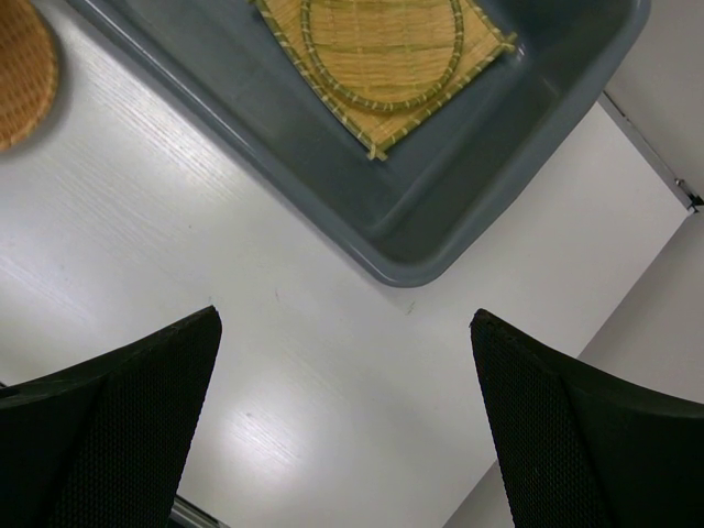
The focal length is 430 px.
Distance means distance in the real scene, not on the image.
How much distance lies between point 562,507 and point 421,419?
0.487 m

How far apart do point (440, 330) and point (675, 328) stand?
0.297 meters

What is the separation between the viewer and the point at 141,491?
9.7cm

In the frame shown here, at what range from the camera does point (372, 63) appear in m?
0.470

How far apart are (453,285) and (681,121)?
0.344m

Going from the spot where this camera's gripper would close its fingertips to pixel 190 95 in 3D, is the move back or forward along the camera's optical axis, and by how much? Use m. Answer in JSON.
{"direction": "forward", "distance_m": 0.172}

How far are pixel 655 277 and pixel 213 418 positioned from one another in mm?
610

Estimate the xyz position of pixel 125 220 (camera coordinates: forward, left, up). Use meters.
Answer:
(0.447, 0.246, 0.042)

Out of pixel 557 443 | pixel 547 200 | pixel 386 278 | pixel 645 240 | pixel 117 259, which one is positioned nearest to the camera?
pixel 557 443

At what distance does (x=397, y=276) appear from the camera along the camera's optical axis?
0.368m

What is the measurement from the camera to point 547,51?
19.48 inches

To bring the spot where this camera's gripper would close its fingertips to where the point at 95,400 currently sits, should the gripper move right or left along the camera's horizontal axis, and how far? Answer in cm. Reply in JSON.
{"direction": "left", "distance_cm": 4.4}

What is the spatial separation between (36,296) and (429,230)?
404mm

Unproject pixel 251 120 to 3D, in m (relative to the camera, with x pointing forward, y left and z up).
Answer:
(0.463, 0.119, 0.151)

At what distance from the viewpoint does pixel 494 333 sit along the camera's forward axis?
0.401 ft

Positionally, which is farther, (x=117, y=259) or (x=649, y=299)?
(x=649, y=299)

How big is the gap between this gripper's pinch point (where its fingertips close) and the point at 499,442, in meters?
0.062

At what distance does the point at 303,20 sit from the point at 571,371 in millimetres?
457

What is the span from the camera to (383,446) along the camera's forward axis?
53.4 cm

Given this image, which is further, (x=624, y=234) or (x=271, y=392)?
(x=624, y=234)

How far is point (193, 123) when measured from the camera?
1.487ft

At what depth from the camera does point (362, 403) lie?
52.3 centimetres

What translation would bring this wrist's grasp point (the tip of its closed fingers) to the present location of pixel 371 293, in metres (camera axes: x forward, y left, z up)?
(0.364, -0.017, -0.019)

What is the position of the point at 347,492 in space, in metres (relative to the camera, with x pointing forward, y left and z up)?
(0.529, 0.018, -0.286)

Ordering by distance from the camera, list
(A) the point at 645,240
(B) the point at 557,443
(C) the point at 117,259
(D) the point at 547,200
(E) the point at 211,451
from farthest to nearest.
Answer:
1. (A) the point at 645,240
2. (D) the point at 547,200
3. (E) the point at 211,451
4. (C) the point at 117,259
5. (B) the point at 557,443

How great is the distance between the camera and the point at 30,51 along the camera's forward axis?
0.406 metres

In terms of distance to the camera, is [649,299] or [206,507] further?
[649,299]
